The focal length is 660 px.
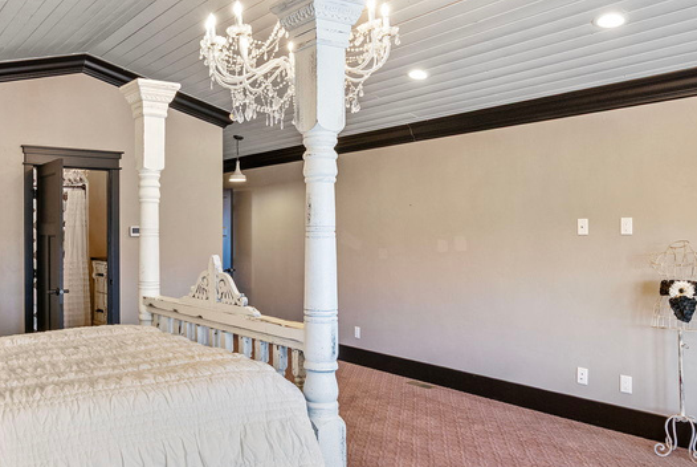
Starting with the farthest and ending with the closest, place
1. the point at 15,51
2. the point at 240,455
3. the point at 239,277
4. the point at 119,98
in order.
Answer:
the point at 239,277
the point at 119,98
the point at 15,51
the point at 240,455

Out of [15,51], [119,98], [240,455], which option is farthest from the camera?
[119,98]

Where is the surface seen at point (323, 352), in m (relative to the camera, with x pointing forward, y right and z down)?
(2.26, -0.09, 0.40)

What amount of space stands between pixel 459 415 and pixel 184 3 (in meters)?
3.36

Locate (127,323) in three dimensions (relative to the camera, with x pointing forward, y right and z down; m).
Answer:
(5.66, -1.96, 0.80)

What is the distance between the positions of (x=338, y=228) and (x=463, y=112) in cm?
187

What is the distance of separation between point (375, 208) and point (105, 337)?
3880mm

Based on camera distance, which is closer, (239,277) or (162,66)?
(162,66)

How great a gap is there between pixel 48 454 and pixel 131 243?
413 cm

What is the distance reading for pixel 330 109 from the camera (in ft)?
7.36

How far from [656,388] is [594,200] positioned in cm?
124

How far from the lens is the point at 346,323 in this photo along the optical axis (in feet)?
22.0

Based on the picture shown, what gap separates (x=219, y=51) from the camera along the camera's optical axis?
10.0 feet

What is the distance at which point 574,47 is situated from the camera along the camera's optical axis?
4.16 metres

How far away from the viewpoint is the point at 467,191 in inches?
220

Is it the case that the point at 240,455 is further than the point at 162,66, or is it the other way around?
the point at 162,66

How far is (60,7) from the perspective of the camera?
12.1ft

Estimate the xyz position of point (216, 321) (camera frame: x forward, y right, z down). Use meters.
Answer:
(2.82, -0.58, 0.38)

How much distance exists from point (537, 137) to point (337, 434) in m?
3.43

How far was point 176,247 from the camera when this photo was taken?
19.1ft

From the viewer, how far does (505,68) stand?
14.9 ft

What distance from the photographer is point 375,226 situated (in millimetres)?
6345
